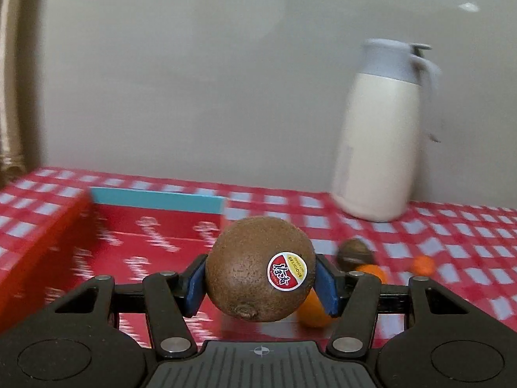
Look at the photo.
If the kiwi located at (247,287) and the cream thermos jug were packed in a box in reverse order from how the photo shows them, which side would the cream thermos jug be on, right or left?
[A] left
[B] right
[A] left
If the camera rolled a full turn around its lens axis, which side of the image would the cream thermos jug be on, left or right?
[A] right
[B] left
[A] right
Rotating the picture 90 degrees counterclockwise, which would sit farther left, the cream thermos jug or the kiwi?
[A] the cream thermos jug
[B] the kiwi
[A] the cream thermos jug
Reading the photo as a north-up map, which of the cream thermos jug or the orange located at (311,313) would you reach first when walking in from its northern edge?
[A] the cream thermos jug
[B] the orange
[A] the cream thermos jug
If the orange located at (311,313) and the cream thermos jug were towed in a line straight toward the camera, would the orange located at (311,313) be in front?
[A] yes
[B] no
[A] yes
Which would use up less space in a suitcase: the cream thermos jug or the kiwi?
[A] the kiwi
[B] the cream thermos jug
[A] the kiwi
